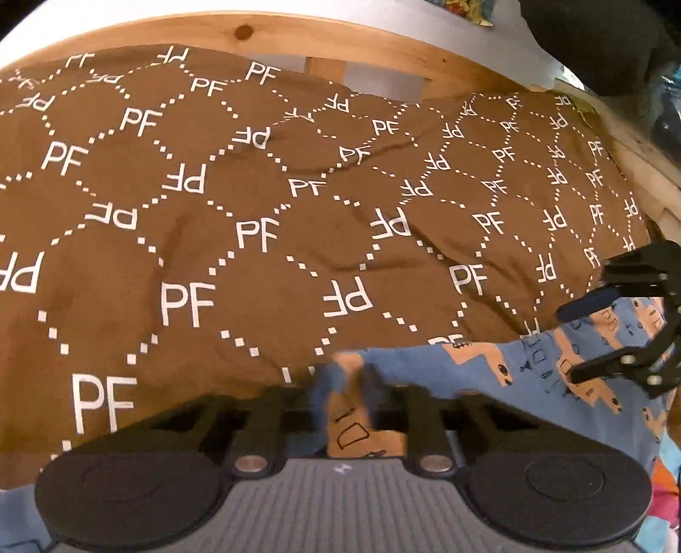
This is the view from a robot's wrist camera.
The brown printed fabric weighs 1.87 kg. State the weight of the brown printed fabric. 1.87 kg
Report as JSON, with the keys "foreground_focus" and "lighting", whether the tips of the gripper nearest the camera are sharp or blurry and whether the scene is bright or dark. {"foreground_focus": "blurry", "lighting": "bright"}
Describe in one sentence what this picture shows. A black and grey gripper is held over blue printed fabric and a brown cloth covered in white lettering, with a wooden frame behind and another black gripper-like device at the right.
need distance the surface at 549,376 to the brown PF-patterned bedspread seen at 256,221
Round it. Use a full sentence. Measured in 3D, the distance from the surface at 549,376 to the brown PF-patterned bedspread seen at 256,221 is 25cm.
